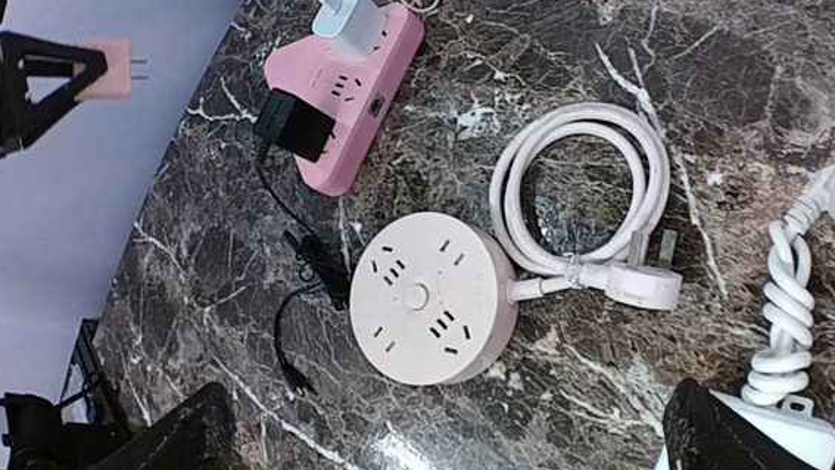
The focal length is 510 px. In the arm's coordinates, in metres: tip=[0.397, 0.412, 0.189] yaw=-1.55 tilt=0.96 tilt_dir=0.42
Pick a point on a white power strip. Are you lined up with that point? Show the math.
White power strip: at (803, 433)
Spot straight below the gripper: (618, 379)
Gap right in the picture ≈ 0.089 m
Gap up in the picture ≈ -0.035 m
Picture right, in the arm's axes = (cos(yaw), sin(yaw)) = (cos(-1.55), sin(-1.55)) = (0.021, -1.000)
Picture up, in the arm's axes = (-sin(yaw), cos(yaw)) = (1.000, 0.021)
Move = gap right × picture right + gap up × picture up = 0.089 × (0.021, -1.000) + (-0.035) × (1.000, 0.021) = (-0.033, -0.090) m
New position = tip + move = (0.397, 0.412) + (-0.033, -0.090) = (0.364, 0.322) m
Length of the move = √((-0.033)² + (-0.090)²) = 0.096 m
Lined up (within 0.02 m)? 0.096 ≥ 0.02, so no
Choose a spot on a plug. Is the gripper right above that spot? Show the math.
Plug: at (351, 21)
Spot straight below the gripper: (618, 379)
Gap right in the picture ≈ -0.132 m
Gap up in the picture ≈ 0.228 m
Picture right, in the arm's axes = (cos(yaw), sin(yaw)) = (cos(-1.55), sin(-1.55)) = (0.021, -1.000)
Picture up, in the arm's axes = (-sin(yaw), cos(yaw)) = (1.000, 0.021)
Move = gap right × picture right + gap up × picture up = -0.132 × (0.021, -1.000) + 0.228 × (1.000, 0.021) = (0.225, 0.137) m
New position = tip + move = (0.397, 0.412) + (0.225, 0.137) = (0.622, 0.549) m
Length of the move = √(0.225² + 0.137²) = 0.263 m
Lined up (within 0.02 m)? 0.263 ≥ 0.02, so no
